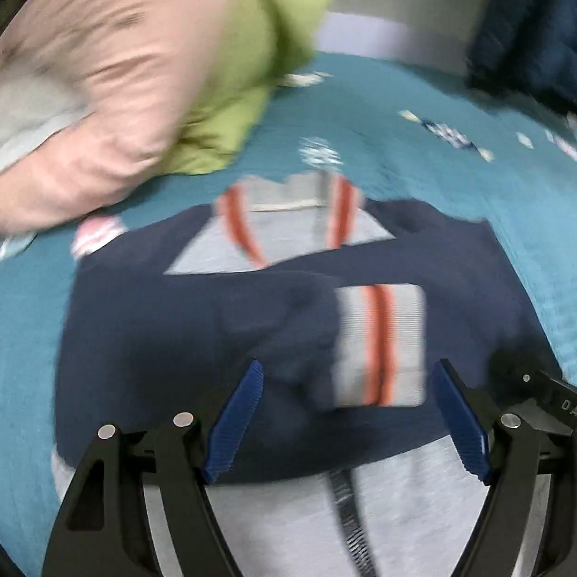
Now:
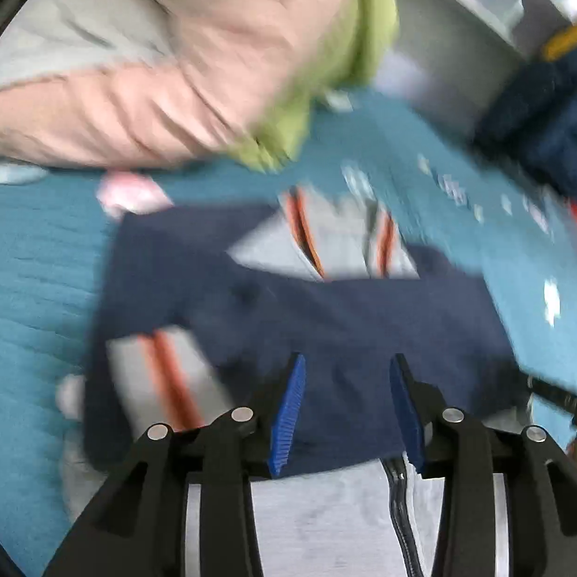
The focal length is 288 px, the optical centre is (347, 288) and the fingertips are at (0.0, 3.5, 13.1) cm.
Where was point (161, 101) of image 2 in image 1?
[82, 155]
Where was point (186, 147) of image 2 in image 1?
[114, 184]
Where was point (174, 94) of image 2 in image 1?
[89, 145]
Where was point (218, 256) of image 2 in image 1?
[156, 272]
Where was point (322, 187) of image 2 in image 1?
[273, 169]
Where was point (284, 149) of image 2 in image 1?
[224, 145]
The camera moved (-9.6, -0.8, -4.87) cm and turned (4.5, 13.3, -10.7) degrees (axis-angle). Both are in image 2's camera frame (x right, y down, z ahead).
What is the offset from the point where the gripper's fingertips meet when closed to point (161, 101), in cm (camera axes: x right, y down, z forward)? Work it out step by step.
In image 1: (82, 155)
Lens distortion: too large to triangulate
Depth by eye ≈ 15.7 cm
Right of the camera ≈ -14.9 cm
Down from the camera ≈ -15.1 cm
Offset = (right, down, depth) - fingertips = (-14.9, -15.1, 15.7) - (0.0, 3.5, 13.1) = (-14.9, -18.6, 2.6) cm
Between the fingers? no
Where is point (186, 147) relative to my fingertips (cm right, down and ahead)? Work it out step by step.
In image 1: (114, 184)
Lens distortion: too large to triangulate
Depth by eye ≈ 19.0 cm
Right of the camera ≈ -13.3 cm
Down from the camera ≈ -11.7 cm
Offset = (right, down, depth) - fingertips = (-13.3, -11.7, 19.0) - (0.0, 3.5, 13.1) = (-13.3, -15.2, 5.9) cm
Between the fingers? no
